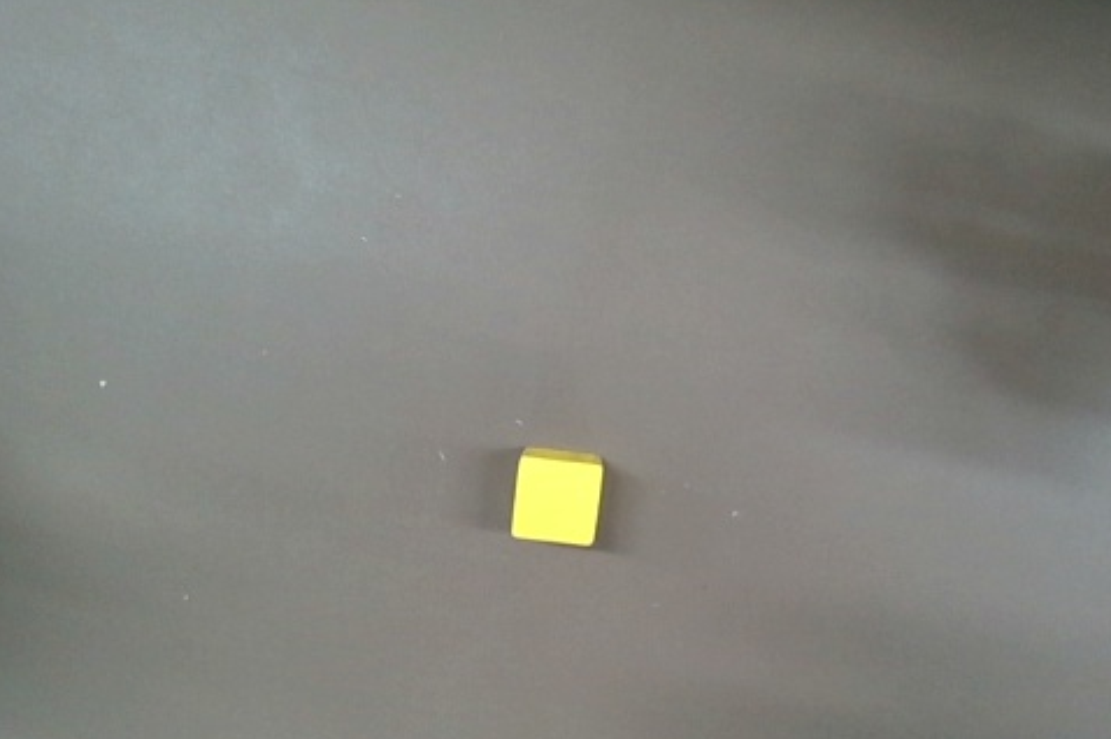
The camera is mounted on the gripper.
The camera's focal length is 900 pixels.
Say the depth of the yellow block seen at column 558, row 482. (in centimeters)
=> approx. 53.0 cm
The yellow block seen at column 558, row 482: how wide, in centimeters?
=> approx. 4.8 cm
